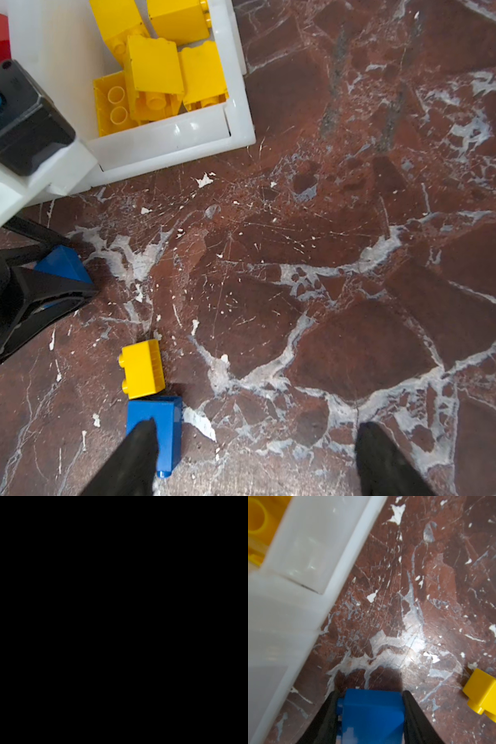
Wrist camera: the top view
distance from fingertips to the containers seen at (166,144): 18.1 centimetres
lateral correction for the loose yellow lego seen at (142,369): left
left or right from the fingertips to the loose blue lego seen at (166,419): left
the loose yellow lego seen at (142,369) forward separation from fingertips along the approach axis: 10.5 centimetres
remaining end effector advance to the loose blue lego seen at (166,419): 8.6 centimetres
